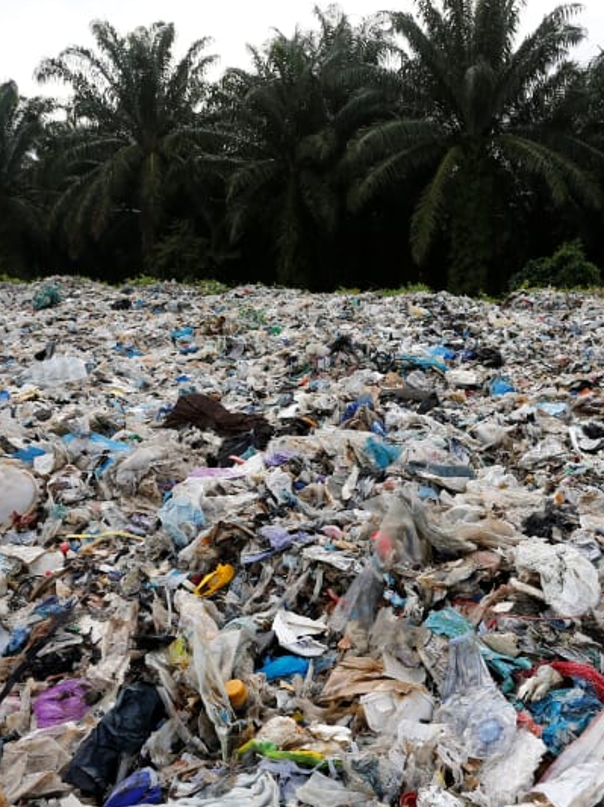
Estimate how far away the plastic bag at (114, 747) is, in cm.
206.4
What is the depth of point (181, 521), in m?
3.273
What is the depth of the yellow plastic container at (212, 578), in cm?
291.6
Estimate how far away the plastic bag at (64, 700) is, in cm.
231.1
